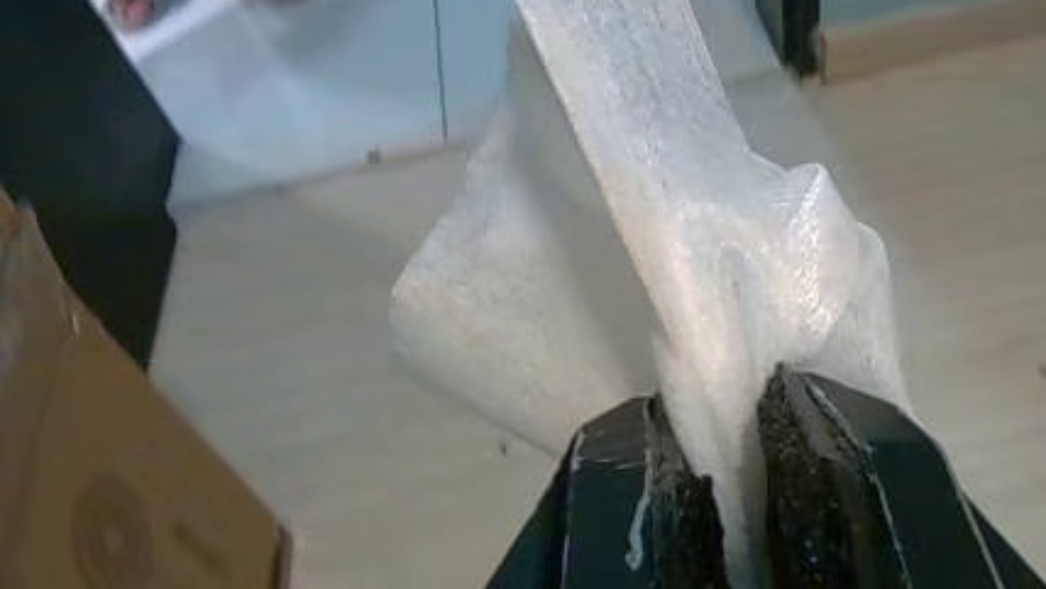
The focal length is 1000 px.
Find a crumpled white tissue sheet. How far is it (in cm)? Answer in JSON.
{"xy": [624, 201], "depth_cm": 9.8}
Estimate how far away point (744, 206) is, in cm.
10.7
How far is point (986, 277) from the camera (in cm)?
92.3
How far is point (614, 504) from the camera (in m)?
0.07
